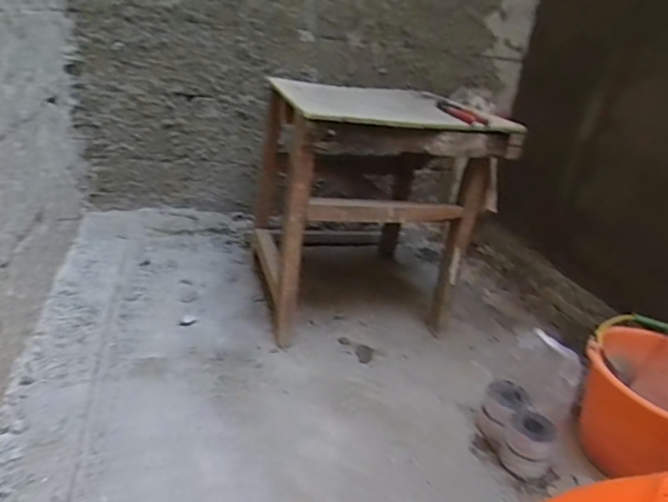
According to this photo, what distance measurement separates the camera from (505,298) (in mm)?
1575

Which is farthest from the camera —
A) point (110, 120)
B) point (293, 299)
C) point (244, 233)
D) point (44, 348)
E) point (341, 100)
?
point (244, 233)

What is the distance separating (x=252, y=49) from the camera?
145.8 centimetres

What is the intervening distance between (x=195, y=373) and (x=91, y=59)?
93.4cm

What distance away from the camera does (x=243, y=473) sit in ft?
2.76

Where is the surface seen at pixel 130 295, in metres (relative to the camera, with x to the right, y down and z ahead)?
(-0.535, 0.117, 1.283)

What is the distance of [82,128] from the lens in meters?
1.43

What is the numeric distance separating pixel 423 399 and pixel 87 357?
704 mm

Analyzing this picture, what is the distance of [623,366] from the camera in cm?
109.9

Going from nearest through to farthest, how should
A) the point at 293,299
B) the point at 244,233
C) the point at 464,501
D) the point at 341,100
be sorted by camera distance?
1. the point at 464,501
2. the point at 293,299
3. the point at 341,100
4. the point at 244,233

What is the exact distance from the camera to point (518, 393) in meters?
0.93

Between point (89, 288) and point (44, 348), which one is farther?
point (89, 288)

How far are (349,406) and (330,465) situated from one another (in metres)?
0.16

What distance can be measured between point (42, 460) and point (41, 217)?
1.838ft

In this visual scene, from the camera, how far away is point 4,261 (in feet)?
2.80

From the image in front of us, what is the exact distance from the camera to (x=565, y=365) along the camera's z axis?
2.798 feet

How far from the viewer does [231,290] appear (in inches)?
54.79

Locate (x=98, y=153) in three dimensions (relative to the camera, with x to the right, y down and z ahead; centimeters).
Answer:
(-71.2, -29.4, 147.2)

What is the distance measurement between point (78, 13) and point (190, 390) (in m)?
1.04

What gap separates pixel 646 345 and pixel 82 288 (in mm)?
1297

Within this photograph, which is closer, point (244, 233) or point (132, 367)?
point (132, 367)

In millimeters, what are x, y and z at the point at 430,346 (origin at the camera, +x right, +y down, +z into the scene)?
(247, 245, 1249)

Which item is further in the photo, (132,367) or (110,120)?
(110,120)
